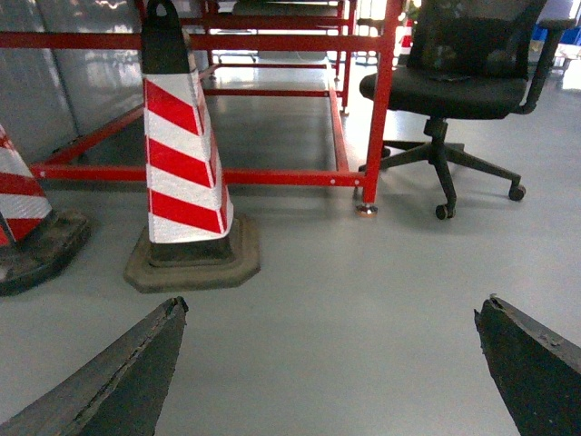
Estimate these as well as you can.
Measured end to end, the red strip at x=168, y=159 is approximately 152 millimeters.
Taking depth into account, the red strip at x=168, y=159 and the striped cone at x=194, y=245 are 240 millimeters apart.
